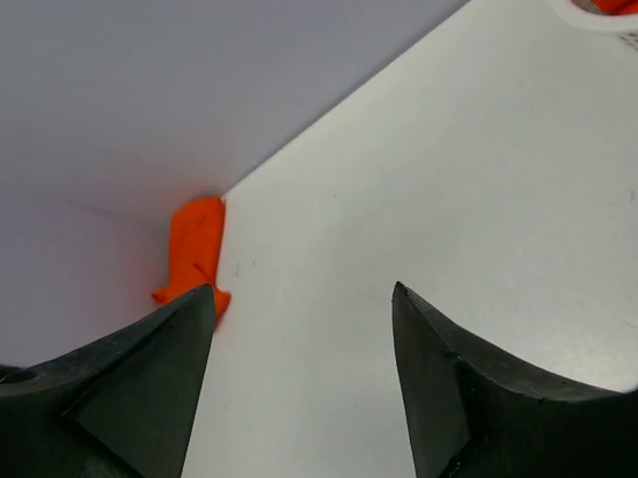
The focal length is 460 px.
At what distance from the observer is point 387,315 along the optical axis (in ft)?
1.652

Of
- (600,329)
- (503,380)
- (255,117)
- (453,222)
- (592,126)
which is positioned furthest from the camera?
(255,117)

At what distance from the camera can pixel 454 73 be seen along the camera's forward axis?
51.5cm

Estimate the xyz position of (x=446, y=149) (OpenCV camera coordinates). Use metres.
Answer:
(0.139, -0.097, 0.496)

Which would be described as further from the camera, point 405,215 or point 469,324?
point 405,215

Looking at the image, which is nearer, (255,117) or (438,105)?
(438,105)

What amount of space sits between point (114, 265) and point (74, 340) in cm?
16.4

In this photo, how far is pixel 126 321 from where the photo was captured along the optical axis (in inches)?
34.50

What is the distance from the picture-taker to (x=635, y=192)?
1.130ft

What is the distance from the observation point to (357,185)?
0.598 metres

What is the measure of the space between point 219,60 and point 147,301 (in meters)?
0.539

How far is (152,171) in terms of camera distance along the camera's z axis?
2.572 ft

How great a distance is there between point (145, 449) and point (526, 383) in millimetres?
74

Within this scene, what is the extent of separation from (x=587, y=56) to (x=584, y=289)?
20.9 centimetres

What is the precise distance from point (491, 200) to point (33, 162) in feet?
2.304

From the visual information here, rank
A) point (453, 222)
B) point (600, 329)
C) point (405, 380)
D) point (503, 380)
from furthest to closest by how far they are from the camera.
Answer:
point (453, 222) → point (600, 329) → point (405, 380) → point (503, 380)

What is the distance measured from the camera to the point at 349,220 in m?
0.592

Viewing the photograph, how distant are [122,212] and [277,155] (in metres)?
0.358

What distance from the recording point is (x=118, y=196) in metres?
0.848

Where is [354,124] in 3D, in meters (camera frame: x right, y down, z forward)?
(0.050, -0.159, 0.632)

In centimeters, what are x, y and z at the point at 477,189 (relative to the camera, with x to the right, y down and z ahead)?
(15.8, -5.0, 45.3)

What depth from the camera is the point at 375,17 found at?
21.10 inches

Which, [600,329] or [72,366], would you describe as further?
[600,329]
